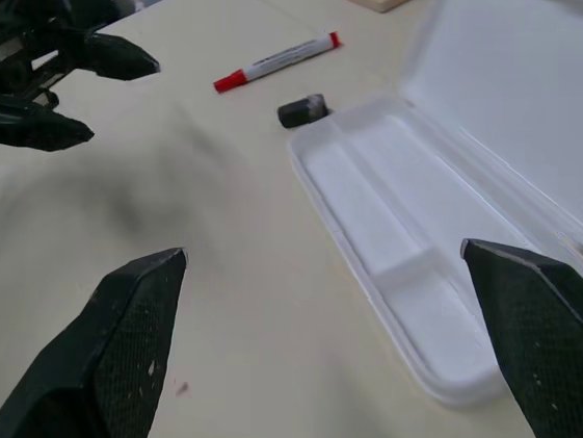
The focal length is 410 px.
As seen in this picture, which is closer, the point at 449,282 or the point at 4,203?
the point at 449,282

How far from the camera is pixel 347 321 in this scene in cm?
20.7

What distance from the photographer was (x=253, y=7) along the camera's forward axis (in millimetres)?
545

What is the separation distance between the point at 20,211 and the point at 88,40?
188mm

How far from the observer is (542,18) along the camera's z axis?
207 mm

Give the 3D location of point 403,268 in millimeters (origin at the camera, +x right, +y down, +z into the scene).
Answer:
(60, 27, 219)

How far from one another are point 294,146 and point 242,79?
0.132 metres

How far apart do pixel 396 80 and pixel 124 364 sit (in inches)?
12.59

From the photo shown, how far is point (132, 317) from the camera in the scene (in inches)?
2.75

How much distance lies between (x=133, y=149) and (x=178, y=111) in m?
0.058

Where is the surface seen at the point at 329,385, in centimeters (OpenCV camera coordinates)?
(1.8, 7.7, 18.9)

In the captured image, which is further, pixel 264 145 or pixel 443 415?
pixel 264 145

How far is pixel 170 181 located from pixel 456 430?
0.255 meters

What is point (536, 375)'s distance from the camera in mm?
73

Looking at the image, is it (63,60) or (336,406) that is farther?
(63,60)

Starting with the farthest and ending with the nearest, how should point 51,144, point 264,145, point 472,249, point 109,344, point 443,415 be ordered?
point 264,145 → point 51,144 → point 443,415 → point 472,249 → point 109,344

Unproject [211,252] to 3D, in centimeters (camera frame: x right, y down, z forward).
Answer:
(-5.1, 2.1, 26.2)

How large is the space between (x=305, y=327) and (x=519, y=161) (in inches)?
6.13

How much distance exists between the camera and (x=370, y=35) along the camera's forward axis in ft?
1.320

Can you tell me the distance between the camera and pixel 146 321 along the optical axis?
0.075 m

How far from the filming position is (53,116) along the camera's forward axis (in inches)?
8.26

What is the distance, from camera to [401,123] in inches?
11.57

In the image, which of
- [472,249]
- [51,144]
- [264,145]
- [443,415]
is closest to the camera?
[472,249]
